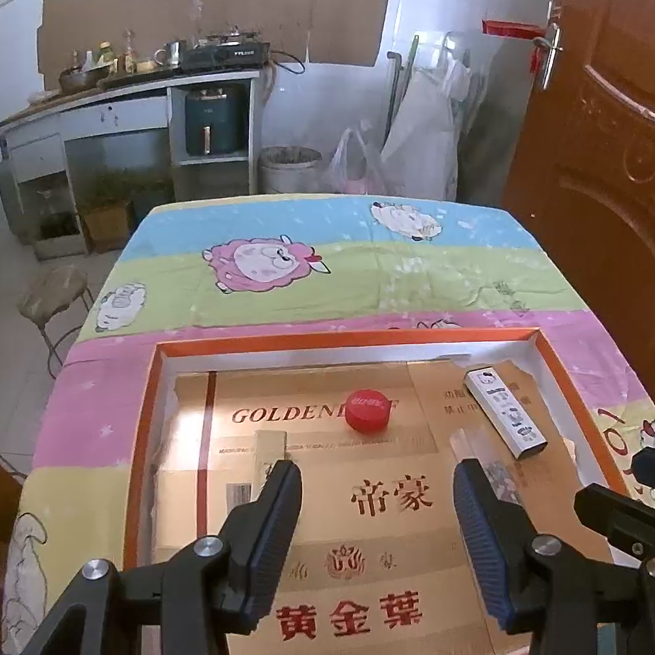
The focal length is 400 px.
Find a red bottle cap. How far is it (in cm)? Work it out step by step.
Location: (368, 409)
Opposite edges: (344, 411), (390, 411)
Apparent span = 390 - 344 = 46 px
Actual span ~ 2.9 cm
Depth = focal length * actual span / apparent span = 400 * 2.9 / 46 = 25.2 cm
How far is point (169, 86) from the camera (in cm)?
101.0
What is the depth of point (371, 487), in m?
0.23
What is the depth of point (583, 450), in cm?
26.0
